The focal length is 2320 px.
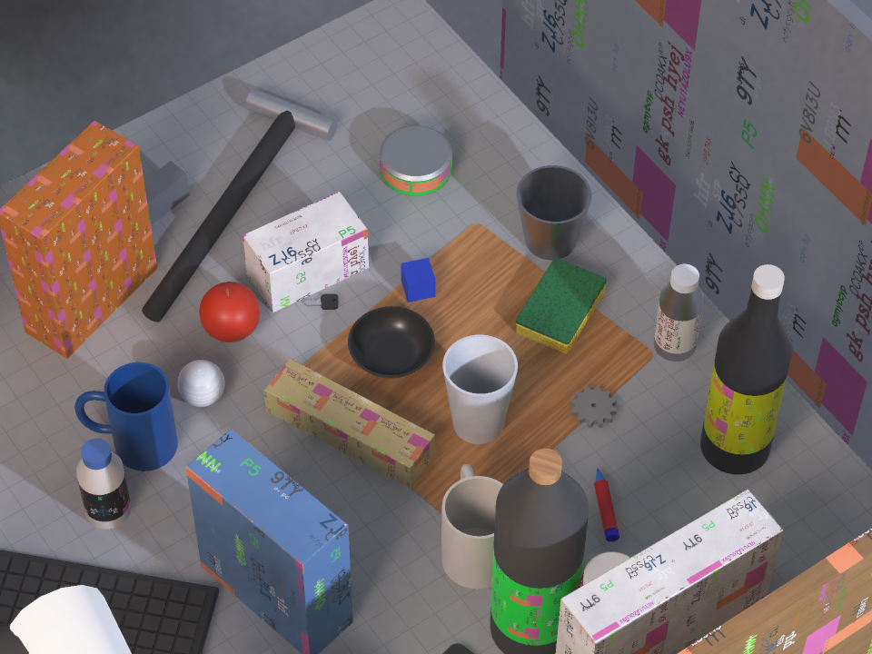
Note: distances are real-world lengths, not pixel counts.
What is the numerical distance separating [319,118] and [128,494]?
55.4cm

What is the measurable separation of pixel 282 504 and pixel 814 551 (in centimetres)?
58.2

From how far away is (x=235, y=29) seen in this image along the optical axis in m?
3.868

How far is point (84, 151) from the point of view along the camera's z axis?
96.86 inches

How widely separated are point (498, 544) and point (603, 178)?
3.172 ft

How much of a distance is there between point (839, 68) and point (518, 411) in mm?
503

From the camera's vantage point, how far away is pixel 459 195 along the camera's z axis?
106.49 inches

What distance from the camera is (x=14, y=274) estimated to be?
2495mm

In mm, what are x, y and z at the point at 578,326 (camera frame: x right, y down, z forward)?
(157, -1, 2565)

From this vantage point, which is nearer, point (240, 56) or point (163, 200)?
point (163, 200)

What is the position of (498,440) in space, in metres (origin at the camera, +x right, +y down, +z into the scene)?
(0.067, 0.123, 2.504)

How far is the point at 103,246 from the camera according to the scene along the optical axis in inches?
98.76

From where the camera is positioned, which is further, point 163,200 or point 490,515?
point 163,200

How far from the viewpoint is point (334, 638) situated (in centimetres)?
236.1

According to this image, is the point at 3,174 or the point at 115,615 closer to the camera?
the point at 115,615

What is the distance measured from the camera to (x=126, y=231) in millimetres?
2536

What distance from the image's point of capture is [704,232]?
290.3cm

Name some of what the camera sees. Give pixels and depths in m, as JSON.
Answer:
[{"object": "box", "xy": [272, 543], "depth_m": 2.214}, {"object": "cup", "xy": [552, 210], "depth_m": 2.669}]
